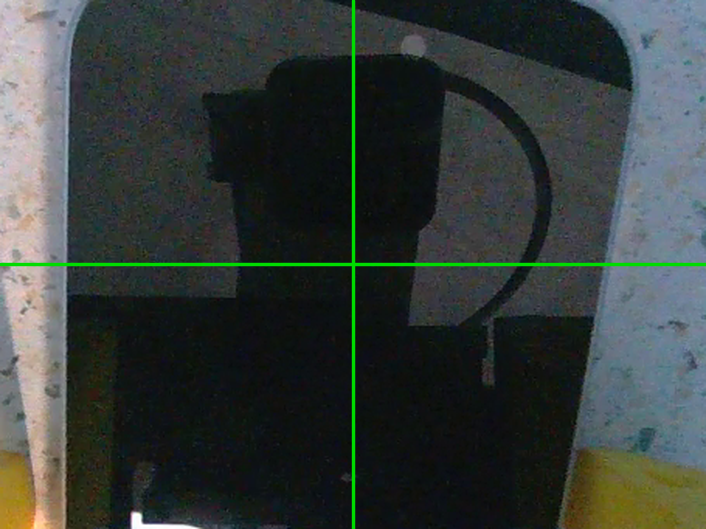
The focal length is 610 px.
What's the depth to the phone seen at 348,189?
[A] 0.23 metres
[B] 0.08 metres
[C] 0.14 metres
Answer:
[B] 0.08 metres
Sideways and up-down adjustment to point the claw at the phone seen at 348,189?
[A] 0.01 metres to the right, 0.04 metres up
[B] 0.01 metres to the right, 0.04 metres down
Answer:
[A] 0.01 metres to the right, 0.04 metres up
